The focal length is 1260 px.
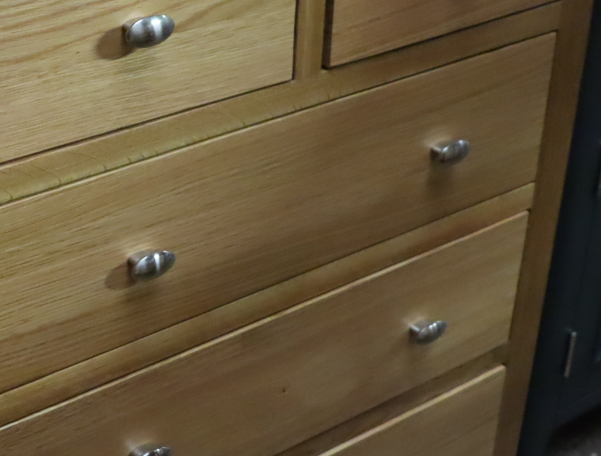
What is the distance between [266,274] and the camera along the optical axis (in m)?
1.24

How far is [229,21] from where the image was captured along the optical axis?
42.2 inches

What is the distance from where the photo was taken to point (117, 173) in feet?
3.46

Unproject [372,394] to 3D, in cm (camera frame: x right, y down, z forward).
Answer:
(8, 19, 144)

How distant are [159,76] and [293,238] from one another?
0.26 meters

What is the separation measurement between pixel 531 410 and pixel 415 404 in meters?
0.27

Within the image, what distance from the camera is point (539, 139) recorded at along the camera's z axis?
4.73 ft

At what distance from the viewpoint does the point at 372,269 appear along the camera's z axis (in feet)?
4.42

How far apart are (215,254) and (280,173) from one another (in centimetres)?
10

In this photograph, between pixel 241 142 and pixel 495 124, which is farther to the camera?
pixel 495 124

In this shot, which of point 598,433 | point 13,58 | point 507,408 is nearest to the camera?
point 13,58

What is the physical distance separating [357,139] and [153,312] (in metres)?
0.27

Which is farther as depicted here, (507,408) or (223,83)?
(507,408)

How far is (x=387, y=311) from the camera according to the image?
1387 mm

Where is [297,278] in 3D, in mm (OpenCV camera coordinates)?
(-3, 51, 1271)

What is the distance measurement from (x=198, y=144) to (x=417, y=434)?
0.58 meters

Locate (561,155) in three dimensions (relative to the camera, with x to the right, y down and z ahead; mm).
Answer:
(298, -83, 1481)

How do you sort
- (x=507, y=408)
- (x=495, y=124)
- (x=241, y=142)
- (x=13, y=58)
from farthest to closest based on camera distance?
(x=507, y=408), (x=495, y=124), (x=241, y=142), (x=13, y=58)

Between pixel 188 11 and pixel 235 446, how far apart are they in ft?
1.62

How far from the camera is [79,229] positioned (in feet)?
3.45

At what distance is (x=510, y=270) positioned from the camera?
1511 millimetres

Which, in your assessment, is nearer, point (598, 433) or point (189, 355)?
point (189, 355)

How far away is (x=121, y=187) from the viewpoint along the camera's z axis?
1.06 m
